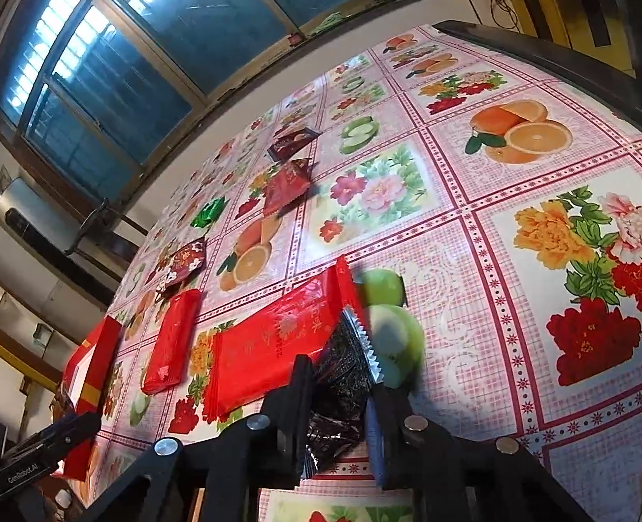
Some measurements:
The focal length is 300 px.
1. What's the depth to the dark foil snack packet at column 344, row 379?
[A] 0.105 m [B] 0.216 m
[A]
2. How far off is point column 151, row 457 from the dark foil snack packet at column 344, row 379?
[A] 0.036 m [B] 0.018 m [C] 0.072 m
[C]
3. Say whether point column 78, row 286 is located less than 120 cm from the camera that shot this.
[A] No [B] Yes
[A]
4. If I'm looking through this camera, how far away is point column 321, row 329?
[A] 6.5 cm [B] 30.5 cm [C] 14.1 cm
[C]
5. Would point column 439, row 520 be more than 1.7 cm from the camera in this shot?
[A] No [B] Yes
[B]
